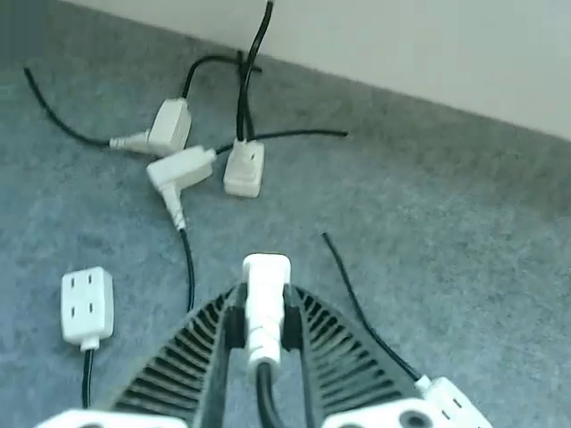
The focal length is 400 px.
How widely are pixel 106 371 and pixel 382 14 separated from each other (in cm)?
38.2

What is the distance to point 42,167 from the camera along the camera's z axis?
1.137ft

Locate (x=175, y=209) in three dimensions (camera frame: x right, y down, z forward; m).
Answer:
(-0.100, -0.004, 0.328)

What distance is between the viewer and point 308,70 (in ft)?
1.437

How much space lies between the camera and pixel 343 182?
0.371 meters

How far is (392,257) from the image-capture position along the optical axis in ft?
1.113

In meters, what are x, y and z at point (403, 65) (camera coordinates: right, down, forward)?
(0.111, -0.156, 0.424)

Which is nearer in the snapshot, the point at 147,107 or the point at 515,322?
the point at 515,322

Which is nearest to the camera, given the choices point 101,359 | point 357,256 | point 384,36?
point 101,359

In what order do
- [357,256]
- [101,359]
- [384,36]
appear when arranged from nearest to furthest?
[101,359], [357,256], [384,36]

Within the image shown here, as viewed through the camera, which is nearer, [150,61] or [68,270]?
[68,270]

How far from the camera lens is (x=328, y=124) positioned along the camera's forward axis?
40.3cm

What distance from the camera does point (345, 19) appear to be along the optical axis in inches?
15.87

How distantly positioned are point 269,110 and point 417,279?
216mm

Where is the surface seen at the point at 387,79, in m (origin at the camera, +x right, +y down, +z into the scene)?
(0.098, -0.148, 0.443)

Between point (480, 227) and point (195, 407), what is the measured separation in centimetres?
33.8

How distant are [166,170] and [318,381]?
27.4 cm

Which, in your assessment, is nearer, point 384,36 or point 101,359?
point 101,359

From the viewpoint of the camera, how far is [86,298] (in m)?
0.280

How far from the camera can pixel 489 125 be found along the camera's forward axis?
422 millimetres

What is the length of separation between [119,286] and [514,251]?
1.075ft

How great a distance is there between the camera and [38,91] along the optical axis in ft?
1.268

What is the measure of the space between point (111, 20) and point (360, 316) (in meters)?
0.411
